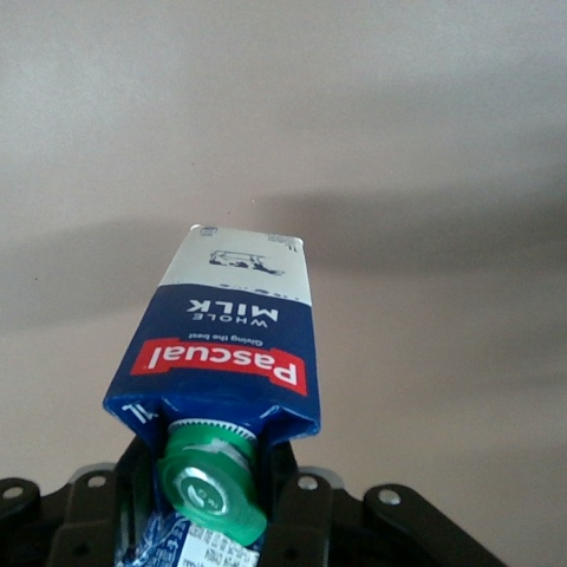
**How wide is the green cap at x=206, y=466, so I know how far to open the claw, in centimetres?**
2.7 centimetres

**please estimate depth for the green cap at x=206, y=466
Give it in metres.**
0.125 metres

